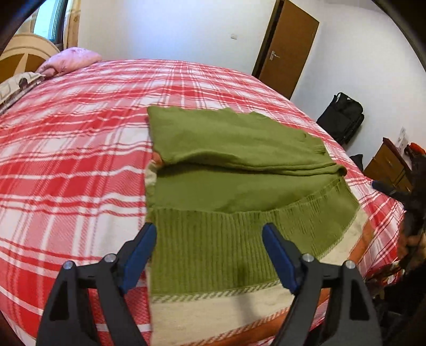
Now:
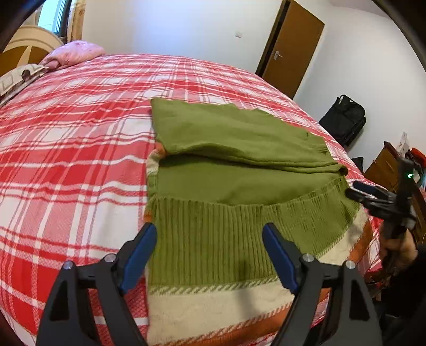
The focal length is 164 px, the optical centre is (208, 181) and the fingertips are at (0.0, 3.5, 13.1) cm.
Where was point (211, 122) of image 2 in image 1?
[208, 129]
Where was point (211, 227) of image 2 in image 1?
[209, 235]
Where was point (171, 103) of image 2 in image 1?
[167, 110]
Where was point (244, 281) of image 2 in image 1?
[243, 287]
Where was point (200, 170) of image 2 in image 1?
[198, 178]
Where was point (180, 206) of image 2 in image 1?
[179, 216]
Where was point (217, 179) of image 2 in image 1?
[215, 187]
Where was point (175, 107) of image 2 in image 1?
[171, 114]
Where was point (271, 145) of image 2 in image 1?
[269, 150]
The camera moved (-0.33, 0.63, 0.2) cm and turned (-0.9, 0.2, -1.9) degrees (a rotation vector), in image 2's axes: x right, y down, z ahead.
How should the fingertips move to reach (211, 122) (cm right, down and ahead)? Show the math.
Match in image 1: (208, 129)
Lens distortion: small
Without the rotation = (208, 129) rotated by (0.9, -0.2, 1.9) degrees = (209, 126)
Parallax in y = 126 - 122 = 4 px, too small to triangulate
Estimated depth ~ 24.3 cm
Right of the camera ~ 0.5 cm
Down from the camera ~ -9.2 cm
Offset = (right, down, depth) - fingertips = (0.5, -9.2, 24.3) - (0.0, 3.5, 13.1) = (0.5, -12.7, 11.2) cm
Between the fingers? no
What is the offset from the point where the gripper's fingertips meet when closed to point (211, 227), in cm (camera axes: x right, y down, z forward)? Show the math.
Match in image 1: (209, 235)
Lens distortion: small
Without the rotation = (209, 235) rotated by (0.9, -0.2, 1.9) degrees = (207, 232)
Parallax in y = 232 - 227 = 5 px, too small to triangulate
Estimated depth ~ 14.3 cm
Right of the camera = (x - centre x) * depth / focal length = (211 - 208) * 14.3 / 164 = 0.3 cm
Down from the camera = (y - centre y) * depth / focal length = (227 - 181) * 14.3 / 164 = 4.0 cm
Offset = (right, down, depth) - fingertips = (0.3, 4.0, 14.3) - (0.0, 3.5, 13.1) = (0.3, 0.5, 1.2) cm
Between the fingers? maybe
